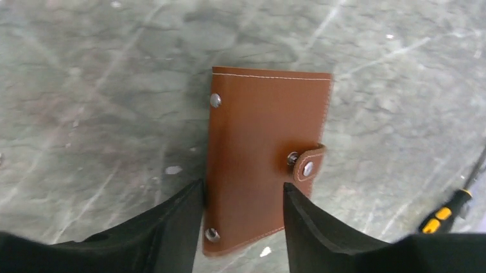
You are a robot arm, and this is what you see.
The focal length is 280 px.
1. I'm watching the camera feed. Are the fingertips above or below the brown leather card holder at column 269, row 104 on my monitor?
below
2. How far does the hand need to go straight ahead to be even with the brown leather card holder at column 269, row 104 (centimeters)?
3.2
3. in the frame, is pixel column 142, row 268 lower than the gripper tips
yes
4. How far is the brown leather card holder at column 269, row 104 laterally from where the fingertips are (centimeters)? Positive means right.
1.4
